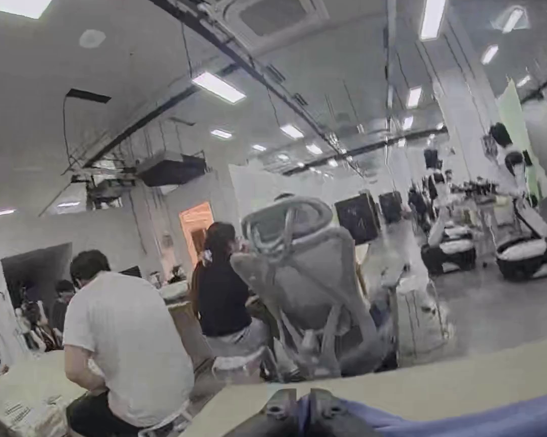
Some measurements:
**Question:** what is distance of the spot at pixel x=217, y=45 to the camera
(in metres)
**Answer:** 3.343 metres

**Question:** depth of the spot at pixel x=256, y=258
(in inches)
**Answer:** 42.6 inches

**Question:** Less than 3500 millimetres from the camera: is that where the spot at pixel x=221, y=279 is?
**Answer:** yes

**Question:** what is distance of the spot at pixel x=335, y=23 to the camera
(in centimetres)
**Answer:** 513.2 centimetres

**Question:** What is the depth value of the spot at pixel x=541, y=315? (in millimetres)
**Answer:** 1359 millimetres

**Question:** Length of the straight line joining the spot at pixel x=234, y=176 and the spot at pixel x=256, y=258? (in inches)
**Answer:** 233.3 inches

